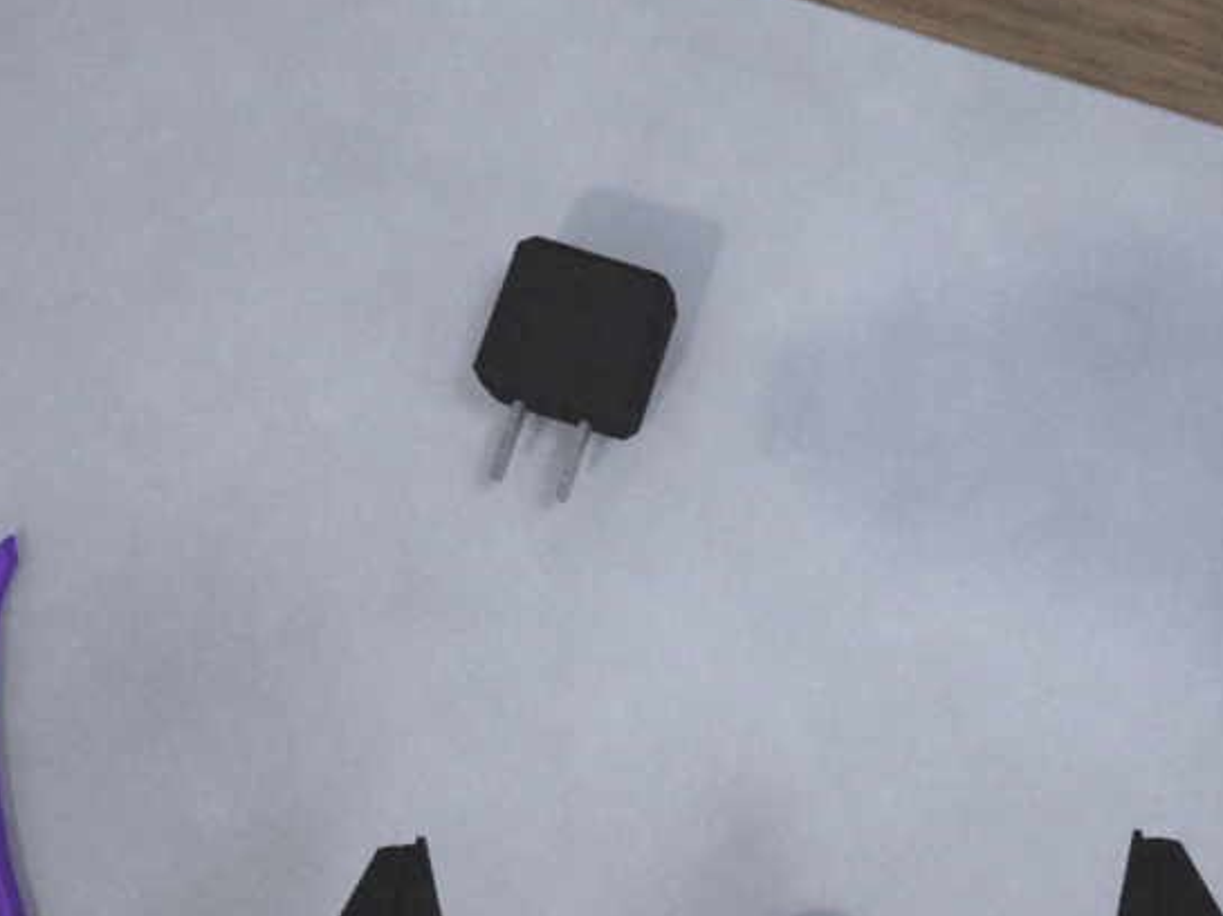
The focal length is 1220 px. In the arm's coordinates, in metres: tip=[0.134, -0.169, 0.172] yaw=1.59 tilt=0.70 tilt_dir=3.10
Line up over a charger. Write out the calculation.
Charger: pixel (575, 346)
Spot straight below the gripper: (756, 786)
Offset right in the image ≈ -0.033 m
Offset up in the image ≈ 0.079 m
Image right, in the arm's axes = (cos(yaw), sin(yaw)) = (cos(1.59), sin(1.59)) = (-0.019, 1.000)
Image up, in the arm's axes = (-sin(yaw), cos(yaw)) = (-1.000, -0.019)
Move = offset right × image right + offset up × image up = -0.033 × (-0.019, 1.000) + 0.079 × (-1.000, -0.019) = (-0.078, -0.035) m
Target = tip + move = (0.134, -0.169) + (-0.078, -0.035) = (0.056, -0.204) m
Length of the move = √((-0.078)² + (-0.035)²) = 0.085 m
Already lined up (within 0.02 m)? 0.085 ≥ 0.02, so no
